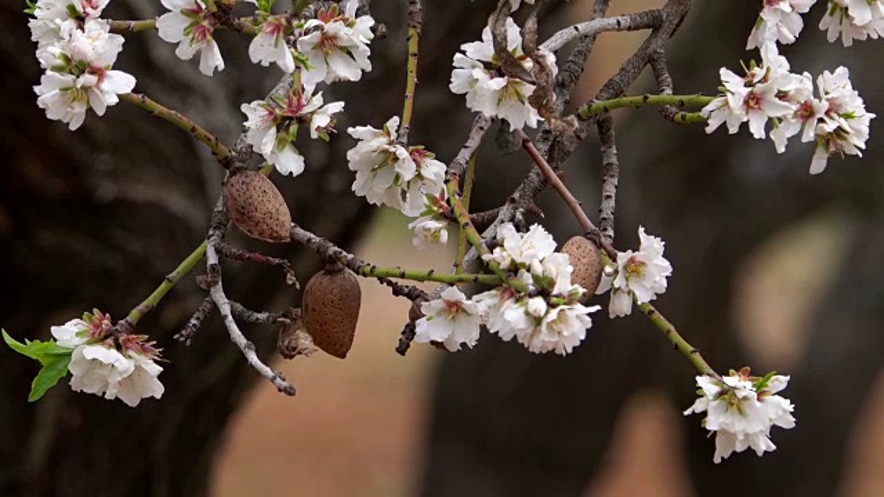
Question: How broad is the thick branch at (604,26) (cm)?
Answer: 0.5cm

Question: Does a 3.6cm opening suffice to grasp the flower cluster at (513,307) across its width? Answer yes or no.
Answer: no

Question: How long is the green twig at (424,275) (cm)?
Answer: 6.0cm

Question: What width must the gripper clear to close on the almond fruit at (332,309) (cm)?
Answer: 2.2cm

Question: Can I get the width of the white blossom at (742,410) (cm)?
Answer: 3.9cm

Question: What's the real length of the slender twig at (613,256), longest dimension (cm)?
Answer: 11.7cm

